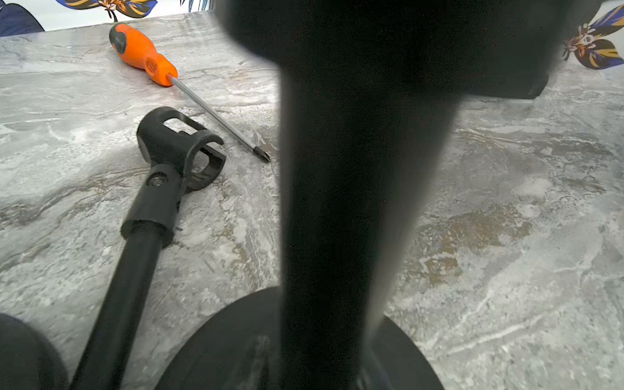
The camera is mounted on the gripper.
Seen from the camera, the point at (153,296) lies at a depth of 5.7 in.
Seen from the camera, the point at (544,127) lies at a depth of 11.7 in.
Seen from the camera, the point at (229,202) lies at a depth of 7.5 in.
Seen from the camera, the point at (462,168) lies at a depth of 9.5 in.
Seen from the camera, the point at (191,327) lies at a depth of 5.4 in.
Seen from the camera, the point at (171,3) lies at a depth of 18.2 in.
